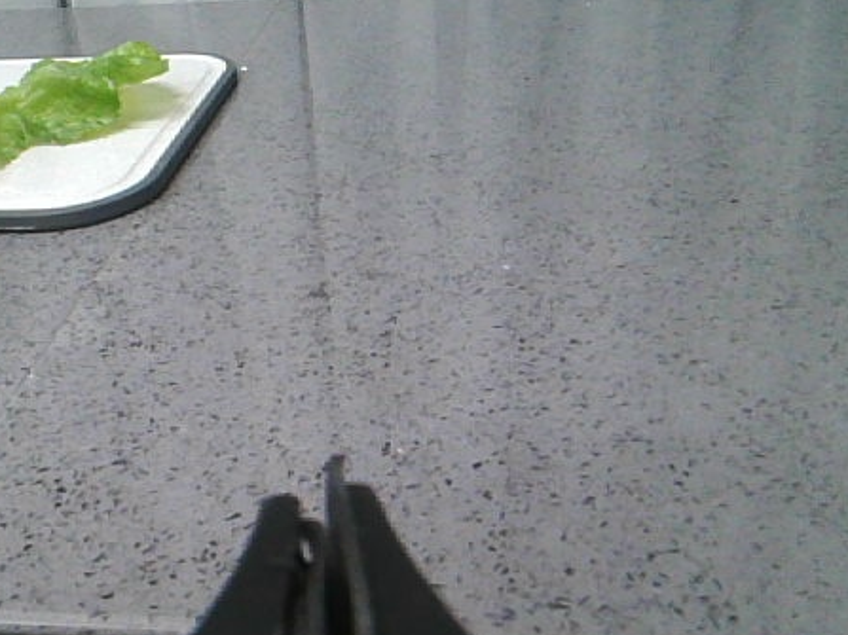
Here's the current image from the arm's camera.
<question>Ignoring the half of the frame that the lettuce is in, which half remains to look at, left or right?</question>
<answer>Right</answer>
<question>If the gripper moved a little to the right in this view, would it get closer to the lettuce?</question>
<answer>No</answer>
